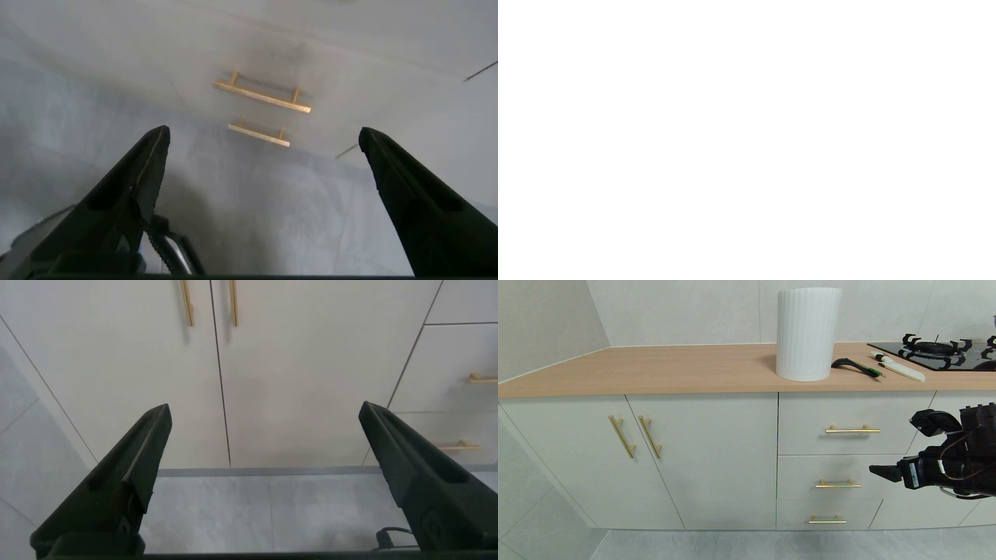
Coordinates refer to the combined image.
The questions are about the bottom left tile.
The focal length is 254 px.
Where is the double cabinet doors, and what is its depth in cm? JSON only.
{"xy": [226, 373], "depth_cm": 55.9}
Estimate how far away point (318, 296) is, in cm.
45.9
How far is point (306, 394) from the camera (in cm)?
59.7
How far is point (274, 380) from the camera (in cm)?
57.1
